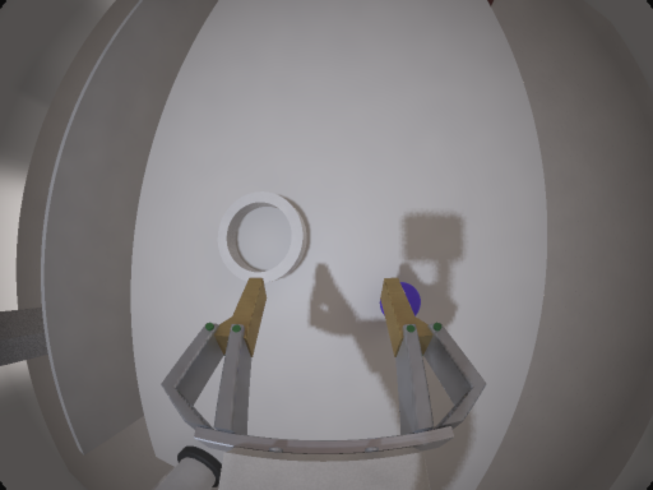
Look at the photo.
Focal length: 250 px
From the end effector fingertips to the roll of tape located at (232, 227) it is 167 mm.
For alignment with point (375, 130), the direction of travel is right.
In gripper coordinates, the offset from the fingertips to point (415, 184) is 106 mm to the right, 23 mm up and 148 mm forward.
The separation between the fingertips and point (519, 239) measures 269 mm.
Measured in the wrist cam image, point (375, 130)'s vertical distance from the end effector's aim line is 78 mm up.
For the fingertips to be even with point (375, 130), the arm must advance 192 mm.
